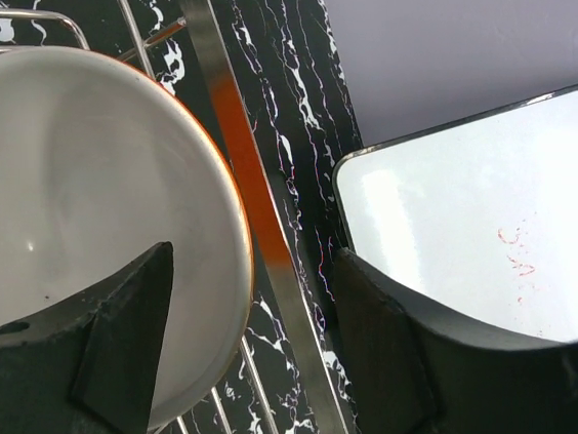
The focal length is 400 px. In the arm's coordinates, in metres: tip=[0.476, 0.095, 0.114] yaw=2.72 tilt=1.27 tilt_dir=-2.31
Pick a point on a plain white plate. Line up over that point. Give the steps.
Plain white plate: pixel (64, 164)
Where the gripper would land: (117, 277)
Offset right in the picture ~ -0.058 m
Offset up in the picture ~ 0.030 m
Picture right, in the arm's axes = (cos(yaw), sin(yaw)) = (cos(2.72), sin(2.72)) = (-0.912, 0.409)
Picture up, in the arm's axes = (-sin(yaw), cos(yaw)) = (-0.409, -0.912)
Move = offset right * picture right + offset up * picture up = -0.058 * (-0.912, 0.409) + 0.030 * (-0.409, -0.912) = (0.041, -0.051) m
New position = tip + move = (0.476, 0.095) + (0.041, -0.051) = (0.517, 0.044) m
Length of the move = sqrt(0.041**2 + (-0.051)**2) = 0.065 m
Lined up to begin with (within 0.02 m)? 0.065 >= 0.02, so no
